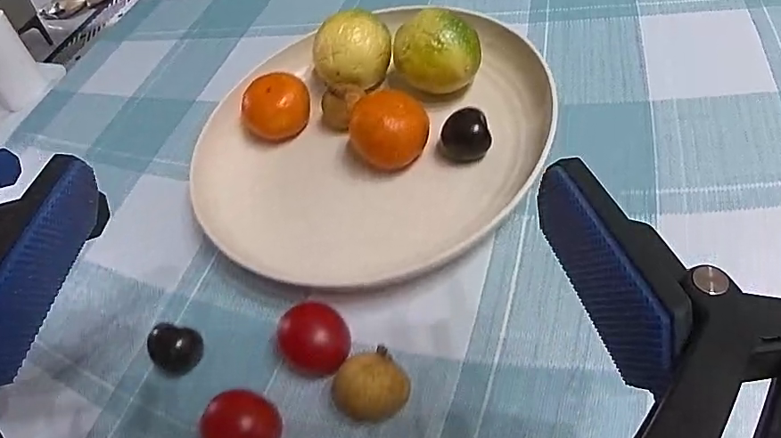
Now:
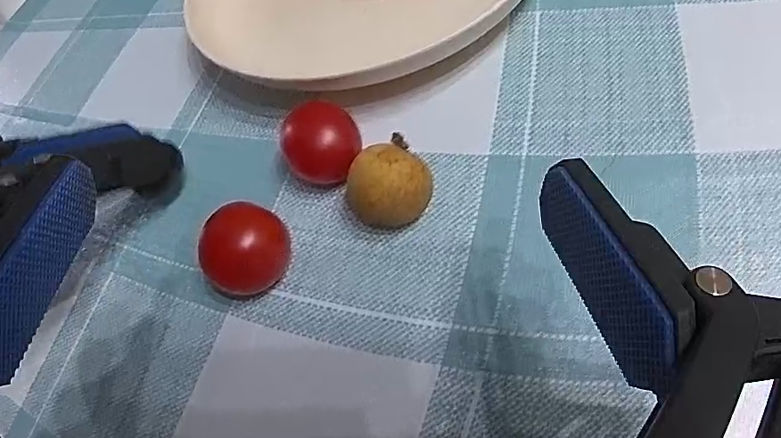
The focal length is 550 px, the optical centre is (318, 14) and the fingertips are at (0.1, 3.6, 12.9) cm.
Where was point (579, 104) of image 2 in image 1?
[551, 317]
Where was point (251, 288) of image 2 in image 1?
out of view
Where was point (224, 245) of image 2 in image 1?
[223, 425]
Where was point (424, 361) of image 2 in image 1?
out of view
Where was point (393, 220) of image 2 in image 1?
[373, 417]
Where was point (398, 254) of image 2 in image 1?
out of view
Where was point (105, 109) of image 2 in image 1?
[110, 256]
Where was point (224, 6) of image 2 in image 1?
[227, 179]
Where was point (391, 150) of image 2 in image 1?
[376, 362]
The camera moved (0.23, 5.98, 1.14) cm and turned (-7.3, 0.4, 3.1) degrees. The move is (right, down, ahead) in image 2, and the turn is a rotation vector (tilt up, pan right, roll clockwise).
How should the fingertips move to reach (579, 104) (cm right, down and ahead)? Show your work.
Same point in image 1: (551, 317)
Lens distortion: too large to triangulate
Depth by eye ~ 18.5 cm
Right of the camera ~ 9.6 cm
Down from the camera ~ 3.3 cm
From the fingertips = (right, down, depth) - fingertips = (9.6, 3.3, 18.5) - (0.1, 3.6, 12.9) = (9.5, -0.3, 5.6) cm
Would the fingertips close on that exact spot? no
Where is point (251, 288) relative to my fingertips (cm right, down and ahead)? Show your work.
Same point in image 1: out of view, so can't triangulate
Depth by eye ~ 16.5 cm
Right of the camera ~ -2.2 cm
Down from the camera ~ 9.1 cm
From the fingertips = (right, down, depth) - fingertips = (-2.2, 9.1, 16.5) - (0.1, 3.6, 12.9) = (-2.3, 5.5, 3.6) cm
Would the fingertips close on that exact spot? no
